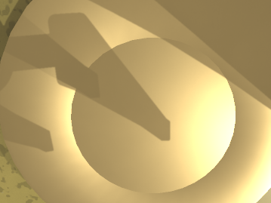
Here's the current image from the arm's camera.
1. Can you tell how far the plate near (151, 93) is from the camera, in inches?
7.1 in
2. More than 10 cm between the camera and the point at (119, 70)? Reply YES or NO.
YES
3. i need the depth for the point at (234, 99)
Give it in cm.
17.7 cm
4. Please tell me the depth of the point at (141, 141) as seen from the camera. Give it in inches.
7.5 in
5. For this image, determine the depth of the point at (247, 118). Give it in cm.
17.7 cm
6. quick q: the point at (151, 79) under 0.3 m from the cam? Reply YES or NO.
YES
